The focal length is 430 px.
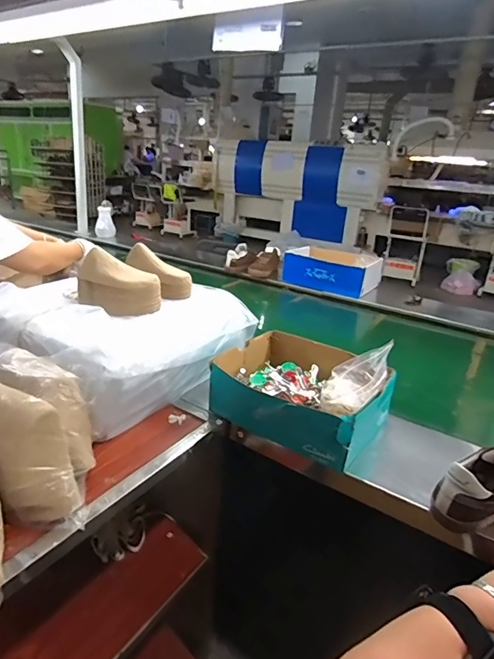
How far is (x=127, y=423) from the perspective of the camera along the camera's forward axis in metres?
0.77

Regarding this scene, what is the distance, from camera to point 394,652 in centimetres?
35.3

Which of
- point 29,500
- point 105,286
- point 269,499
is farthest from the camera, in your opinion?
point 269,499

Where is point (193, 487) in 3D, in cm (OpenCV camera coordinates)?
(-11.2, 32.6, 89.9)

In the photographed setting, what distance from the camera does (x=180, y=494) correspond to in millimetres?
911

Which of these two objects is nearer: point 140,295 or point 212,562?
point 140,295

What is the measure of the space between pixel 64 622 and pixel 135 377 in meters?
0.44

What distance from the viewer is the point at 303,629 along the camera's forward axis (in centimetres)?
86.5

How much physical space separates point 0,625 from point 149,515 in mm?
339

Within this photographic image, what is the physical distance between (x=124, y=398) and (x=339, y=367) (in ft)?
1.33

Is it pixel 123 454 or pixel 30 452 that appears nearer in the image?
pixel 30 452

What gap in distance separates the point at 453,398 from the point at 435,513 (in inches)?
41.06

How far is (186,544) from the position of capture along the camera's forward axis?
94.7 centimetres

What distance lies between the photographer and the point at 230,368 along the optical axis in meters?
0.87

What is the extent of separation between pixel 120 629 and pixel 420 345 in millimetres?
1236

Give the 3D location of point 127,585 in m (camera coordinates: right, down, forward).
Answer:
(-0.232, 0.494, 0.837)

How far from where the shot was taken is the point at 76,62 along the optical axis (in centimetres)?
213.3

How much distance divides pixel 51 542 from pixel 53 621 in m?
0.29

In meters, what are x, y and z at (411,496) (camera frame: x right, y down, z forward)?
(0.249, 0.255, 0.682)

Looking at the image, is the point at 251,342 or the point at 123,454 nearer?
the point at 123,454

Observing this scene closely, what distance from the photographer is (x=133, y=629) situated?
0.76 metres

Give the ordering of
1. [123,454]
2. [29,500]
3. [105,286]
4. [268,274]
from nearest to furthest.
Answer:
[29,500] < [123,454] < [105,286] < [268,274]

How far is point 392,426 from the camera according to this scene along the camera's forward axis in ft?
2.85
